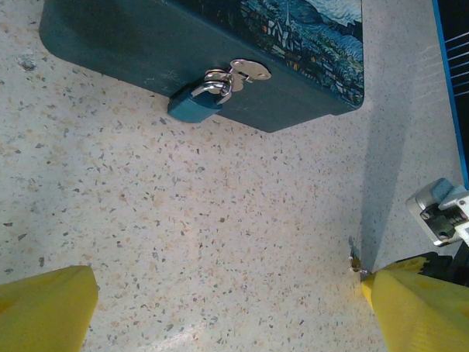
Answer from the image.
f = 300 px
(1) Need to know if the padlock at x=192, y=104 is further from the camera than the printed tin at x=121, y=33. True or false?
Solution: true
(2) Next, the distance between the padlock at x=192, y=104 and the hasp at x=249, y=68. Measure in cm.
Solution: It's about 4.3 cm.
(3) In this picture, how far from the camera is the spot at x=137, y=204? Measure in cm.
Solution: Maybe 16.7 cm.
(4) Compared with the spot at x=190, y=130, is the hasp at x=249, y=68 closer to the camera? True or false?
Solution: true
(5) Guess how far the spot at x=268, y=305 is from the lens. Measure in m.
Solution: Somewhere near 0.218 m.
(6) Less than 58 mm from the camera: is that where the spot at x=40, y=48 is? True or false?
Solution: false
